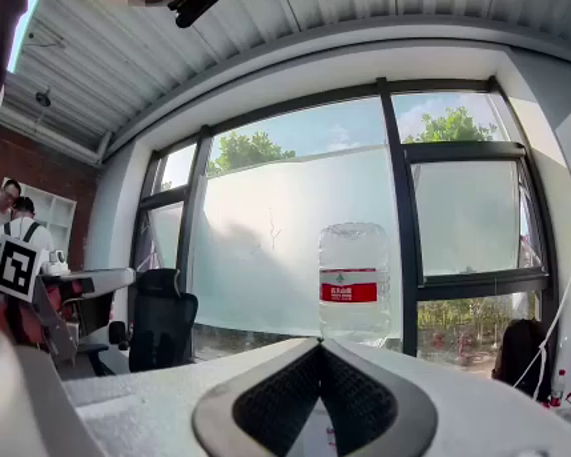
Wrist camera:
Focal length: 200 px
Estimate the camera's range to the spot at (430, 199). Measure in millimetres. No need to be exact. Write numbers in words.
nine hundred fifty-nine millimetres
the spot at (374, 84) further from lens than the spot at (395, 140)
yes
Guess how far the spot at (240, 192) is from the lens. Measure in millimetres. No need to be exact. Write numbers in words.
one thousand five hundred ninety-seven millimetres
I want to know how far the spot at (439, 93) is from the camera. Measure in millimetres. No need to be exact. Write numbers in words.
one thousand eighty-three millimetres
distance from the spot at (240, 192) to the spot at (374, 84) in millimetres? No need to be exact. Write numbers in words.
one thousand three hundred forty-two millimetres
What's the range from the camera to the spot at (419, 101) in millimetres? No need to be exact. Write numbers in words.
one thousand one hundred thirty-six millimetres
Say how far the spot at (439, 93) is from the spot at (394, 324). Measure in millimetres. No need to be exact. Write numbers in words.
one thousand six hundred sixty-eight millimetres
